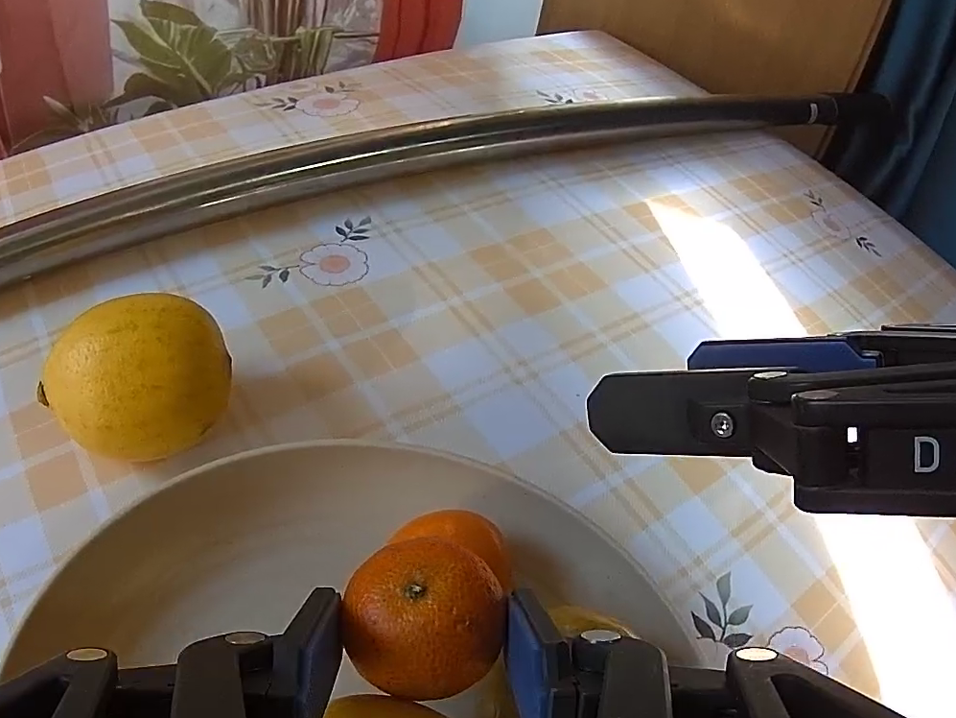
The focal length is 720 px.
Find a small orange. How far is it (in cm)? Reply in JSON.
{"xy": [424, 618], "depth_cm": 13.2}
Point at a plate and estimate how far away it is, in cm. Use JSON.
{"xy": [203, 546], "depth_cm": 20.3}
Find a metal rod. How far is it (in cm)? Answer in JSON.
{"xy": [242, 181], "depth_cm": 30.8}
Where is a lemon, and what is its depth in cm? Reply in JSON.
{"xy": [136, 375], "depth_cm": 20.2}
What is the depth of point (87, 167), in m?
0.350
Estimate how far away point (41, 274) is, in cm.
28.0
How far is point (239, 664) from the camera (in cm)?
9.8
